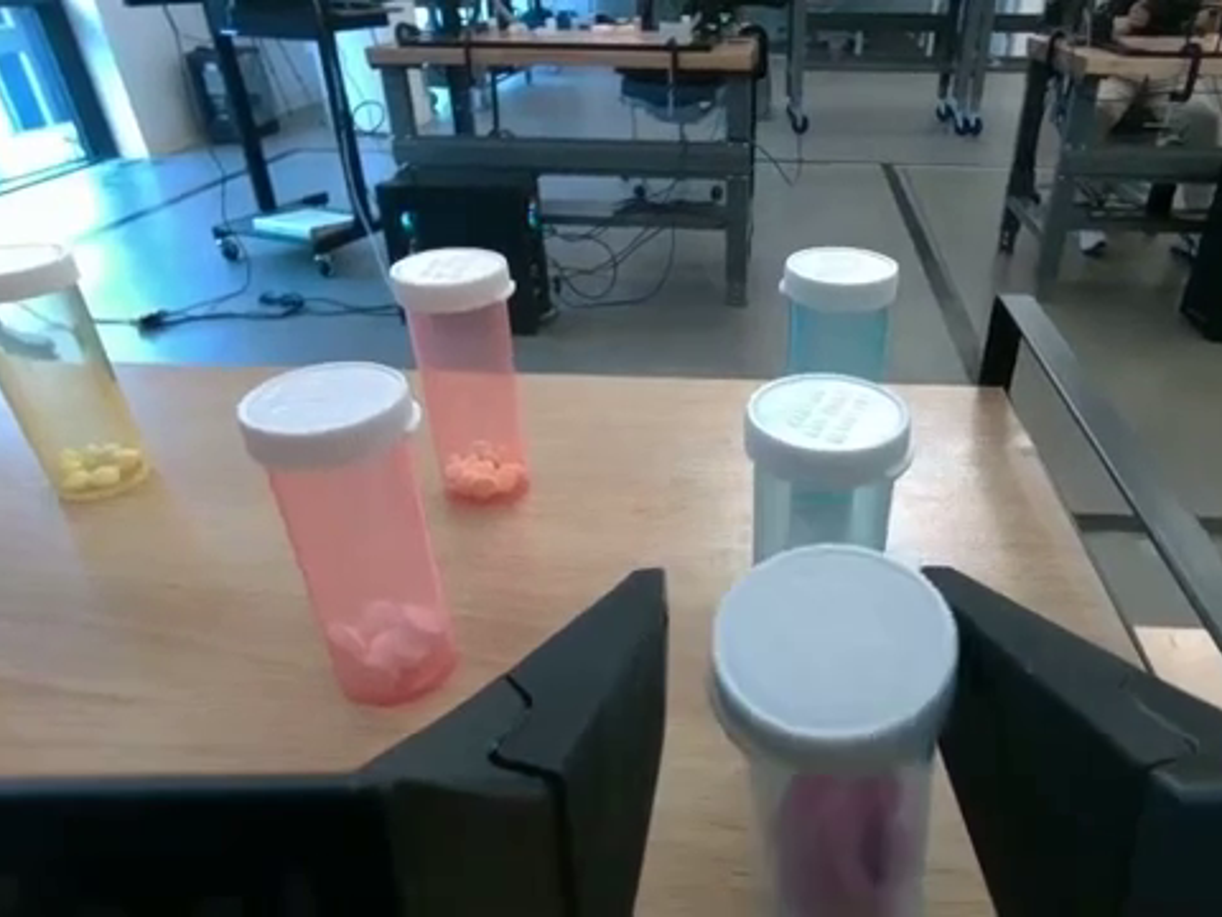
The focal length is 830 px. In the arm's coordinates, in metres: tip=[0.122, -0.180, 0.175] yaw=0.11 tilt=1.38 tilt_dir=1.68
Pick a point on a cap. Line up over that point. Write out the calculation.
Cap: at (329, 411)
Spot straight below the gripper: (797, 843)
Gap right in the picture ~ -0.074 m
Gap up in the picture ~ 0.031 m
Picture right, in the arm's axes = (cos(yaw), sin(yaw)) = (cos(0.11), sin(0.11)) = (0.994, 0.110)
Picture up, in the arm's axes = (-sin(yaw), cos(yaw)) = (-0.110, 0.994)
Move = gap right * picture right + gap up * picture up = -0.074 * (0.994, 0.110) + 0.031 * (-0.110, 0.994) = (-0.077, 0.023) m
Goal = tip + move = (0.122, -0.180) + (-0.077, 0.023) = (0.045, -0.157) m
Length of the move = sqrt((-0.077)**2 + 0.023**2) = 0.080 m
Already lined up (within 0.02 m)? 0.080 >= 0.02, so no
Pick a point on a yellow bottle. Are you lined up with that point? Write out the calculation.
Yellow bottle: at (11, 291)
Spot straight below the gripper: (797, 843)
Gap right in the picture ~ -0.174 m
Gap up in the picture ~ 0.095 m
Picture right, in the arm's axes = (cos(yaw), sin(yaw)) = (cos(0.11), sin(0.11)) = (0.994, 0.110)
Picture up, in the arm's axes = (-sin(yaw), cos(yaw)) = (-0.110, 0.994)
Move = gap right * picture right + gap up * picture up = -0.174 * (0.994, 0.110) + 0.095 * (-0.110, 0.994) = (-0.183, 0.075) m
Goal = tip + move = (0.122, -0.180) + (-0.183, 0.075) = (-0.061, -0.105) m
Length of the move = sqrt((-0.183)**2 + 0.075**2) = 0.198 m
Lined up (within 0.02 m)? 0.198 >= 0.02, so no
